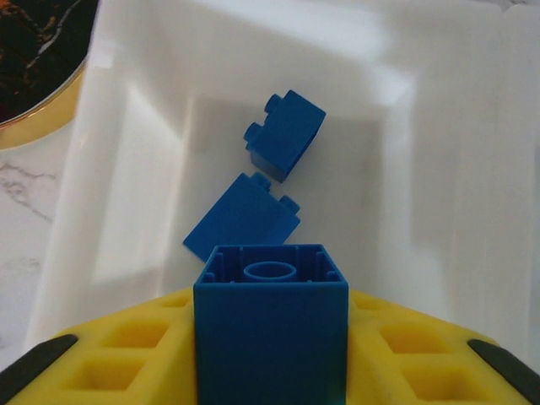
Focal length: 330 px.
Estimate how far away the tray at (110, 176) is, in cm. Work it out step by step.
Physical size ≈ 13.3 cm
Edges: (64, 171), (533, 179)
Size in pixels = sqrt((533 - 64)^2 + (179 - 171)^2) = 469 px
Distance from the camera = focal length * physical size / size in pixels = 330 * 13.3 / 469 = 9.4 cm
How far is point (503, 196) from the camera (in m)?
0.093
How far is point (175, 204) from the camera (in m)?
0.166
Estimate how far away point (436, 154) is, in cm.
11.7
